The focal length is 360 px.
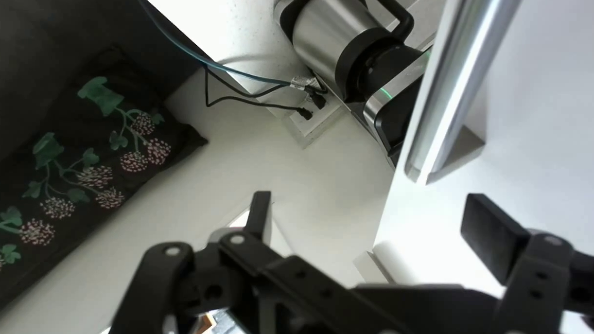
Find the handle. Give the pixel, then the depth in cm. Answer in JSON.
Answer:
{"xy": [461, 81], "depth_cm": 12.4}

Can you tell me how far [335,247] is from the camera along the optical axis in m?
0.763

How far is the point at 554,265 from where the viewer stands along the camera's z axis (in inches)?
3.73

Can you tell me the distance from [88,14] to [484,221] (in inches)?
40.00

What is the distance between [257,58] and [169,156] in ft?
1.356

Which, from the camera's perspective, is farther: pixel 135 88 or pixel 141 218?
pixel 141 218

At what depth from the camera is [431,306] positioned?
3.46 inches

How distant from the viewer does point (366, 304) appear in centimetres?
7.7

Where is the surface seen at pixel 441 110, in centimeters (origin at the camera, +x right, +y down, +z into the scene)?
(5.6, -2.2, 13.7)

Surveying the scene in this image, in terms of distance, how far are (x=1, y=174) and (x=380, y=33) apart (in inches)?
43.36

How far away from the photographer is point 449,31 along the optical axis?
4.55 inches

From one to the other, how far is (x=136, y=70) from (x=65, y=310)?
2.433 feet

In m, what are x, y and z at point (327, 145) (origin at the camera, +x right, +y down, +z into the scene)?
(0.073, -0.051, 0.852)

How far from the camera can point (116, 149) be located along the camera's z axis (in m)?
0.939

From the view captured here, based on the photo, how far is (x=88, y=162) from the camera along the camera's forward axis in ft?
3.107

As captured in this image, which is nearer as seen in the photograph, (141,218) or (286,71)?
(286,71)

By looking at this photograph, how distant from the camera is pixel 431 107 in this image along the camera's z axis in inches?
5.53

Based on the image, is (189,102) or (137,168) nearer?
(137,168)
